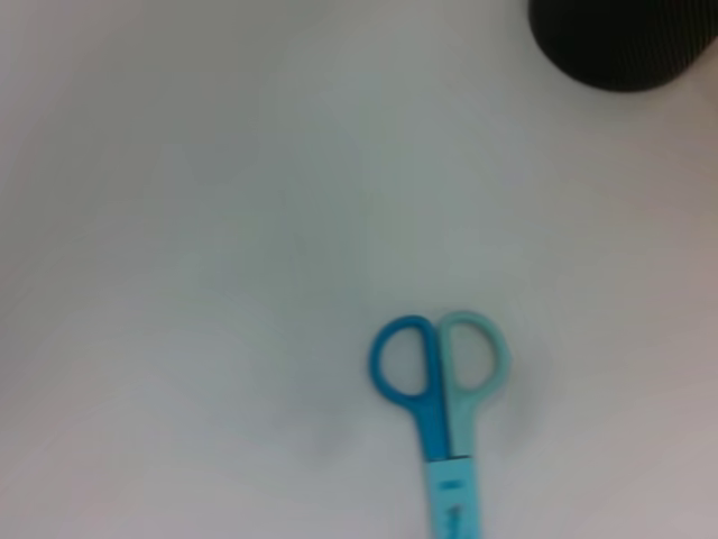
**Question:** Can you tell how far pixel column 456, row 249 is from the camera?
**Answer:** 274 mm

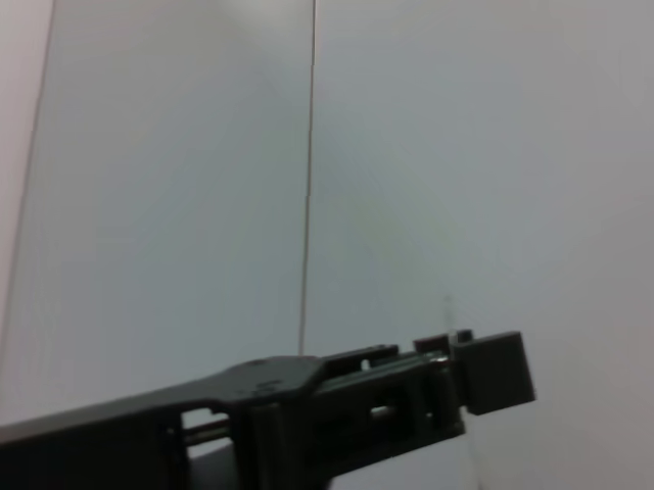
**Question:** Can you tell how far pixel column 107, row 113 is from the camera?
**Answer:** 743 mm

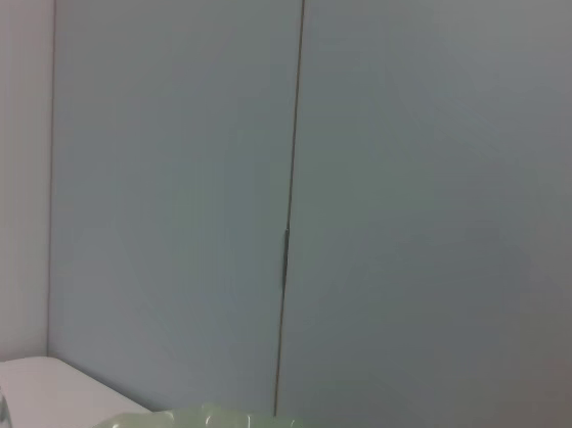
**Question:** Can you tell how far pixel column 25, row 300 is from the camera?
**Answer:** 798 mm

